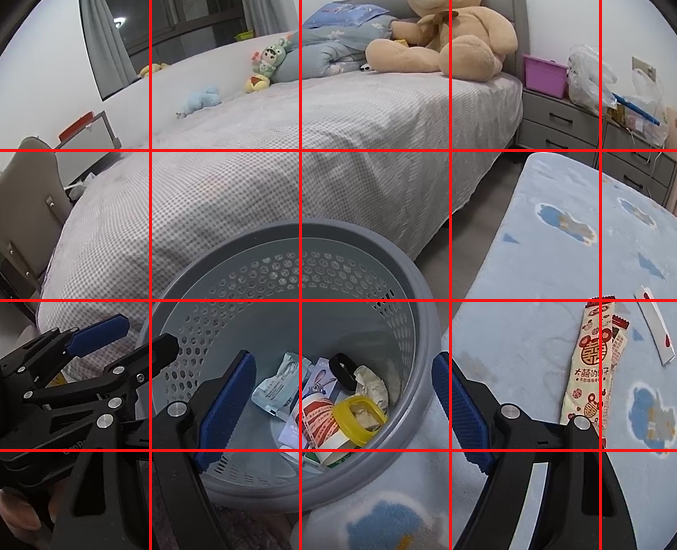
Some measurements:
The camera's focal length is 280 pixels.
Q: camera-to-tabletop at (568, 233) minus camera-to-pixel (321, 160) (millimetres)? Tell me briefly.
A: My estimate is -153 millimeters.
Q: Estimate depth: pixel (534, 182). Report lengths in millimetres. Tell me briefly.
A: 306 millimeters or so.
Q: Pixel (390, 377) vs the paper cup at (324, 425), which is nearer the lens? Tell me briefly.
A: The paper cup at (324, 425).
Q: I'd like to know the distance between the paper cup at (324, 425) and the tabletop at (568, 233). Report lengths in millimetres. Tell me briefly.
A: About 363 millimeters.
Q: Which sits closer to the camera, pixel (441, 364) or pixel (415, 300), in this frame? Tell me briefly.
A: Pixel (441, 364), it seems.
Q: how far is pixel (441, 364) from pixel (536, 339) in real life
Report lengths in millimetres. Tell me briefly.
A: Estimated: 121 millimeters.
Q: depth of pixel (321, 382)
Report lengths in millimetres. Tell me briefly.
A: I'd say 389 millimeters.
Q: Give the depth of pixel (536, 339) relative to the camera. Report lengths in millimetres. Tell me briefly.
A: About 163 millimeters from the camera.
